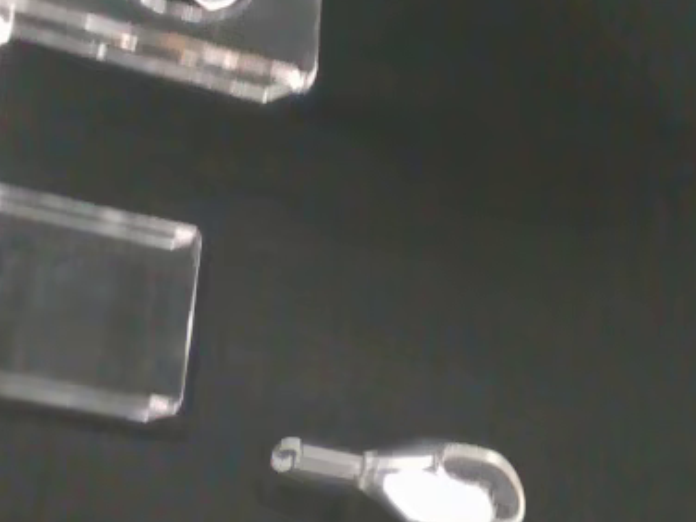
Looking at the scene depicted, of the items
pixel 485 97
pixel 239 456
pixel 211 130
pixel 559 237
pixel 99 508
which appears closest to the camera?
pixel 99 508

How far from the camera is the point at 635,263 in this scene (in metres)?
0.589

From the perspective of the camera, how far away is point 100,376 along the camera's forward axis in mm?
446

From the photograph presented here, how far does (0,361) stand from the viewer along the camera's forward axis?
0.434 meters

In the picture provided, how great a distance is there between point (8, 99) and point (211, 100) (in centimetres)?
9.7

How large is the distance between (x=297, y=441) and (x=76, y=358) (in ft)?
0.309

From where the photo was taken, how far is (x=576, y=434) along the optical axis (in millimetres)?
513

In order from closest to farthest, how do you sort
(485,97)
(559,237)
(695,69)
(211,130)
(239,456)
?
(239,456) → (211,130) → (559,237) → (485,97) → (695,69)

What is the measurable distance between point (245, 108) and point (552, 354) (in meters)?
0.190

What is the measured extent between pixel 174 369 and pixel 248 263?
2.68 inches

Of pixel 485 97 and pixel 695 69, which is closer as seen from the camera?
pixel 485 97

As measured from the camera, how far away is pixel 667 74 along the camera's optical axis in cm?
69.1

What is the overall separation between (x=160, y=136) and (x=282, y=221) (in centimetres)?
7.0

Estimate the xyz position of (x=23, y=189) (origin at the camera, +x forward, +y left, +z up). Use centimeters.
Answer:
(48.4, 14.0, 3.1)

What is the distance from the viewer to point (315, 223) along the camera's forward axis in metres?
0.531

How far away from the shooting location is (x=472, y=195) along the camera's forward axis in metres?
0.576

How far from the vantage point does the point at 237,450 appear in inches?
17.72

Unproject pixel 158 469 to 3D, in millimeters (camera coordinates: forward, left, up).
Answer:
(434, 73, -81)

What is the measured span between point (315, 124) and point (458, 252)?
96 mm

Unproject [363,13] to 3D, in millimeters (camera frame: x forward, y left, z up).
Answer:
(628, -8, 136)

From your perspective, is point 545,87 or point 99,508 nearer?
point 99,508

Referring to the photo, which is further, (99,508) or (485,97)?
(485,97)

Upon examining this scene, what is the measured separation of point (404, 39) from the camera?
628 mm
